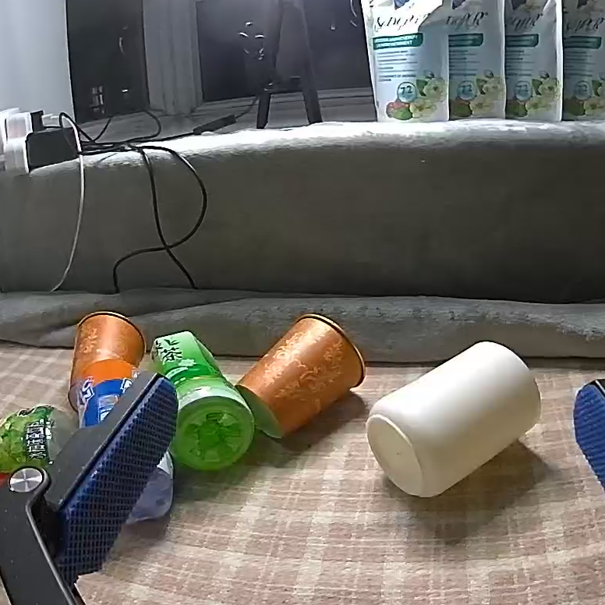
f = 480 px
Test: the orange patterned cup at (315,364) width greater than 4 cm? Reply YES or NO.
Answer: YES
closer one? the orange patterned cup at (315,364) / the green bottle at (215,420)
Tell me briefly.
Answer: That would be the green bottle.
